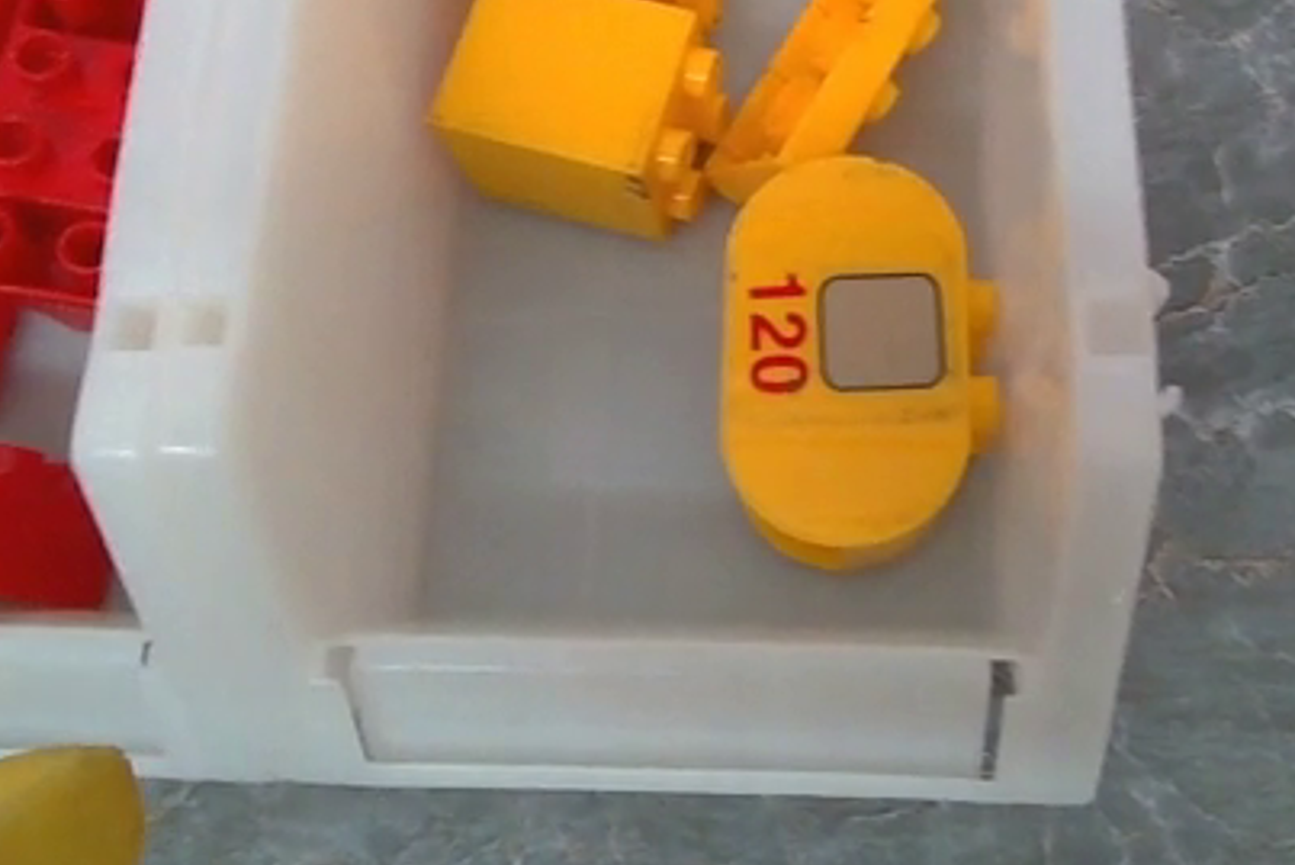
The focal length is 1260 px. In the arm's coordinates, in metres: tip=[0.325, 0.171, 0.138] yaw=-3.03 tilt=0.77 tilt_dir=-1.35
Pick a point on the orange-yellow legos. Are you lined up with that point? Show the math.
Orange-yellow legos: at (586, 30)
Where the gripper would land if lowered vertically: (843, 780)
Error right in the image ~ -0.042 m
Error up in the image ~ 0.120 m
Image right, in the arm's axes = (cos(yaw), sin(yaw)) = (cos(-3.03), sin(-3.03)) = (-0.994, -0.111)
Image up, in the arm's axes = (-sin(yaw), cos(yaw)) = (0.111, -0.994)
Move = error right * image right + error up * image up = -0.042 * (-0.994, -0.111) + 0.120 * (0.111, -0.994) = (0.055, -0.115) m
Goal = tip + move = (0.325, 0.171) + (0.055, -0.115) = (0.380, 0.056) m
Distance to move = sqrt(0.055**2 + (-0.115)**2) = 0.127 m
Lined up (within 0.02 m)? 0.127 >= 0.02, so no
